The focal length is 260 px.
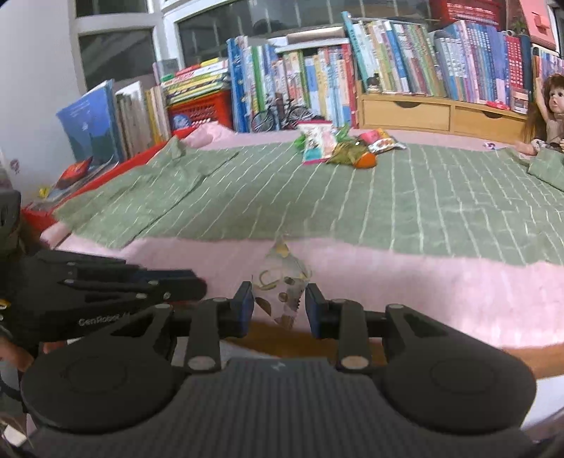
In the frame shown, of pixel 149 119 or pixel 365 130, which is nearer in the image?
pixel 365 130

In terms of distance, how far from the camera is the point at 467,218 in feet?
0.76

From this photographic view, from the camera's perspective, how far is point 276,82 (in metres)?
0.66

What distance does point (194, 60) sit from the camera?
3.034 feet

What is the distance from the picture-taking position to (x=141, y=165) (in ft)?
1.68

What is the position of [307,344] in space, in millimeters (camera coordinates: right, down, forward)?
(20, 83, 167)

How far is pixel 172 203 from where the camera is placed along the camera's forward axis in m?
0.37

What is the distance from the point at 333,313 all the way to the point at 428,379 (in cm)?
5.1

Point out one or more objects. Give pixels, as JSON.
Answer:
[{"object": "crumpled clear wrapper", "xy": [282, 282]}]

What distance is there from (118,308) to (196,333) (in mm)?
91

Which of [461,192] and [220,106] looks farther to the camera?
[220,106]

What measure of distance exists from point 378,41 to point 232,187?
0.56 meters

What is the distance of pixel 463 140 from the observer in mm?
476

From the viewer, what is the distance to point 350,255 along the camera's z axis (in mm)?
223

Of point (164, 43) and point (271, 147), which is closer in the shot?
point (271, 147)

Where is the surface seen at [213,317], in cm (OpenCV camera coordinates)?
(-2.2, 3.1, 8.0)

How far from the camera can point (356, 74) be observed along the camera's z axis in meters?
0.57

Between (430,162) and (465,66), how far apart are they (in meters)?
0.37
